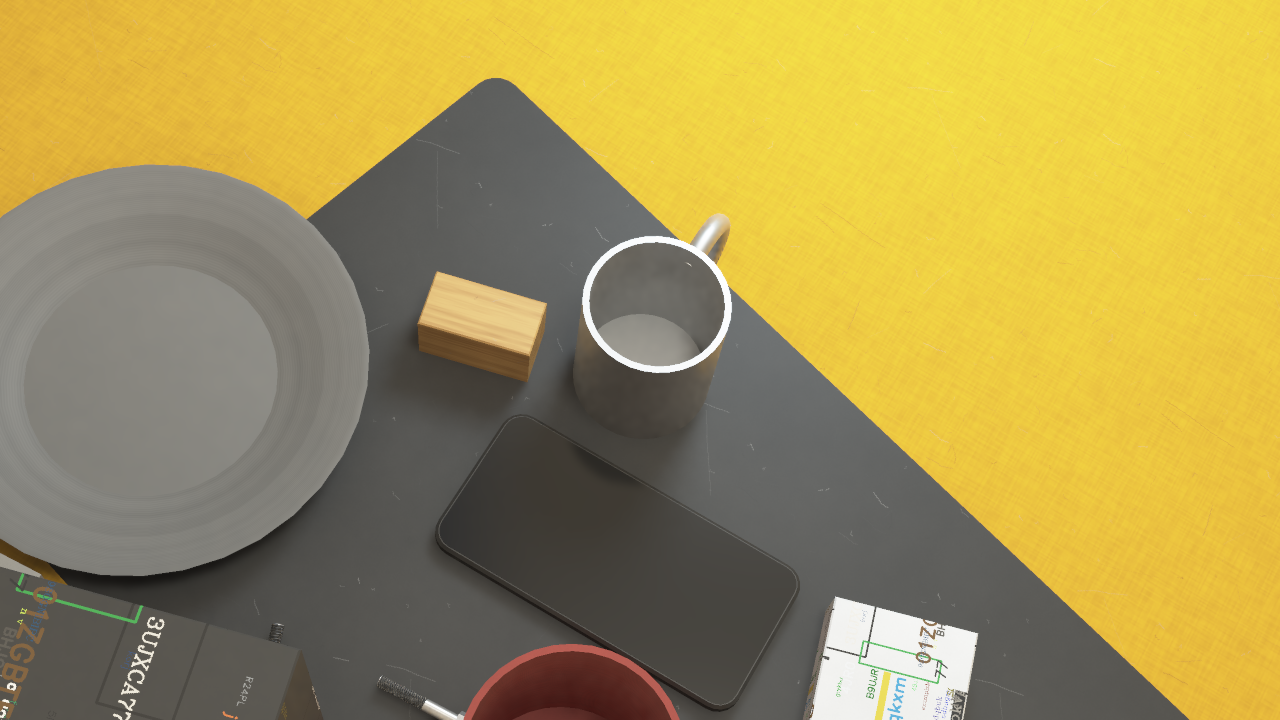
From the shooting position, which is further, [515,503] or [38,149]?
[38,149]

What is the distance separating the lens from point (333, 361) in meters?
0.91

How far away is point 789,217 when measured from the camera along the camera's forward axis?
979mm

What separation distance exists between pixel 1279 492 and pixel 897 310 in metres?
0.20

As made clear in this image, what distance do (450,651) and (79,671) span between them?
8.94 inches

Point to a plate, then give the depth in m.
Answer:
(168, 368), 0.916 m

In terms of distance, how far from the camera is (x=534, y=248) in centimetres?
96.1

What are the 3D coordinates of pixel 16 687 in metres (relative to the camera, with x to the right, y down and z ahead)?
(-0.219, 0.115, 0.679)

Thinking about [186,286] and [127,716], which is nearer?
[127,716]

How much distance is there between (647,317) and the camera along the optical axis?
3.106ft

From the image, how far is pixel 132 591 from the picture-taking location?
87.7cm

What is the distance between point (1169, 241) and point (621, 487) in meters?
0.32

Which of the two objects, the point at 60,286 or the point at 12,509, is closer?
the point at 12,509

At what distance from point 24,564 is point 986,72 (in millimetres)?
543

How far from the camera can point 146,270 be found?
0.93 m

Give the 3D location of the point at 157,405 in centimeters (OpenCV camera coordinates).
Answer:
(-22.7, 2.1, 90.8)

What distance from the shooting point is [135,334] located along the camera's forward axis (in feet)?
3.02

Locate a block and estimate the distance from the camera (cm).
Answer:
(481, 326), 90.5 cm

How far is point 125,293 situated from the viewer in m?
0.93
